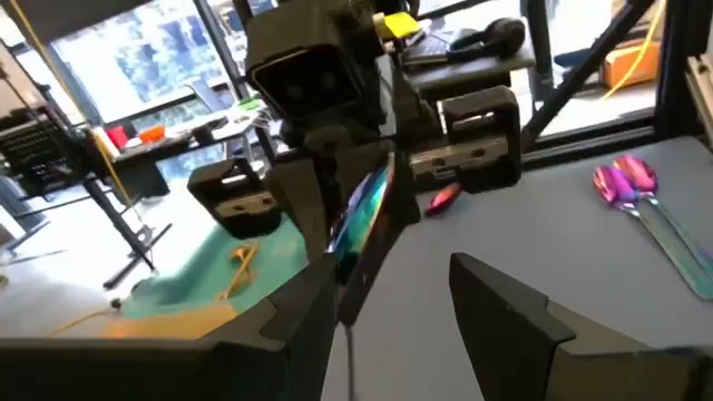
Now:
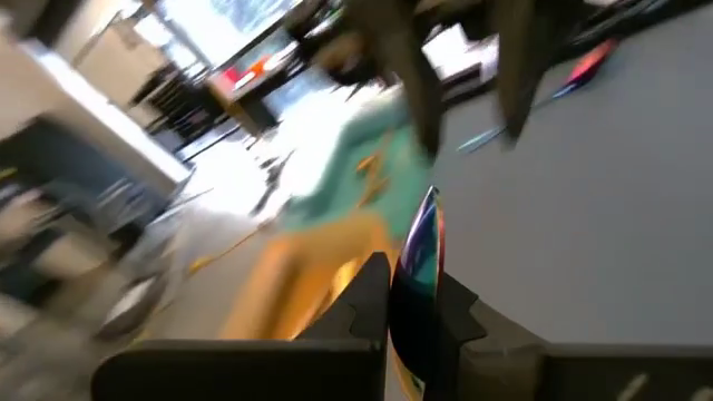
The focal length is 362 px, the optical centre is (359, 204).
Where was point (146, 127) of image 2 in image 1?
out of view
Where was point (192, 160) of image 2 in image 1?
[38, 215]
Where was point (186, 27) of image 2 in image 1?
[80, 75]
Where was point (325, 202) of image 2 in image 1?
[187, 288]
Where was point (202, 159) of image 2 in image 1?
[54, 216]
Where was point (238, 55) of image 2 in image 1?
[133, 116]
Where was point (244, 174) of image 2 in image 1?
[103, 242]
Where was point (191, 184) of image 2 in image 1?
[30, 242]
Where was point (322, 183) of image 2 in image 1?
[189, 267]
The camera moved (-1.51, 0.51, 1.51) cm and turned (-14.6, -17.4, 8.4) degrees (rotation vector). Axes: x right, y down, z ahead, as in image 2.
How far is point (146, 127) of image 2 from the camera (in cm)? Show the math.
Same point in image 1: out of view, so can't triangulate
Estimated depth ≈ 395.0 cm
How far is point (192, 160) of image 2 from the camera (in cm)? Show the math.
Same point in image 1: (38, 215)
Lens distortion: small
With the camera's turn undone = (38, 215) rotated by (14.6, 17.4, -8.4) degrees = (192, 160)
Shift in x = 192 − 192 = 0 px, too small to triangulate
Estimated depth ≈ 425.3 cm
